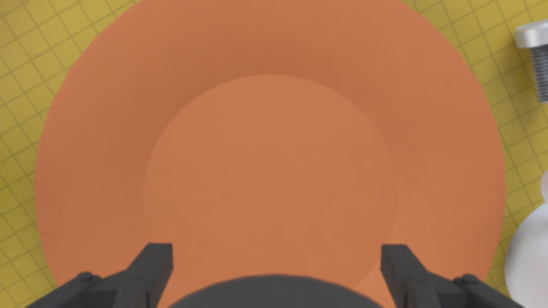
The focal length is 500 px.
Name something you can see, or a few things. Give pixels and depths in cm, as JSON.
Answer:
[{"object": "plate", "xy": [270, 146], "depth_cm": 22.9}, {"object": "bolt", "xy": [539, 53], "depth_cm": 21.4}]

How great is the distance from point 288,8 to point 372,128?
0.065 meters

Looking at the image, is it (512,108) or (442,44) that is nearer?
(442,44)

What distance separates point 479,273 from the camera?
0.232 m

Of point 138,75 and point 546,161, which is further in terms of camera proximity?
point 546,161

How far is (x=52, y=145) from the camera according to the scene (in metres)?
0.216

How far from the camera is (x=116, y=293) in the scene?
0.489 ft

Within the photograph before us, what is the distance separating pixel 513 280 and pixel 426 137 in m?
0.085

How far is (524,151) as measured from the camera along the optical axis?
236mm

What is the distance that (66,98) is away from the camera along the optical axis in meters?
0.211

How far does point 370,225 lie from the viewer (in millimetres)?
239

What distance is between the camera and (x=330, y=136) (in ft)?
0.750

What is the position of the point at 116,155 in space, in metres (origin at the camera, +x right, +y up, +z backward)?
(-0.070, -0.001, -0.224)

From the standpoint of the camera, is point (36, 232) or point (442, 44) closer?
point (442, 44)

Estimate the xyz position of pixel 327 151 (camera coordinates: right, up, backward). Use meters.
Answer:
(0.025, 0.001, -0.230)

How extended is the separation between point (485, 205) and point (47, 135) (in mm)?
195

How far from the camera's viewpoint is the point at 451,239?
0.761 ft

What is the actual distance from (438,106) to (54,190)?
0.172 metres
